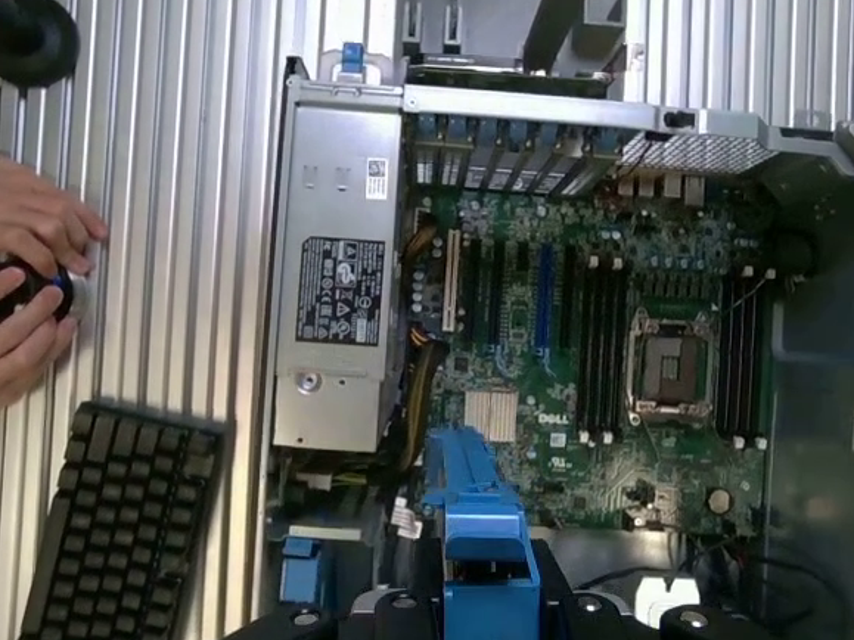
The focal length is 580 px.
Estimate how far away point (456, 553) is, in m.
0.114
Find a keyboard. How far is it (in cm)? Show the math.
Position in the image: (105, 547)
Opposite edges: (43, 532), (190, 570)
Span in the image = √((190 - 43)² + (570 - 532)²) = 152 px
Real span ≈ 12.3 cm
Distance = focal length × real span / span in the image = 580 × 12.3 / 152 = 46.9 cm
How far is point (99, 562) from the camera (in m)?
0.470
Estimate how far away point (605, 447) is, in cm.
50.4
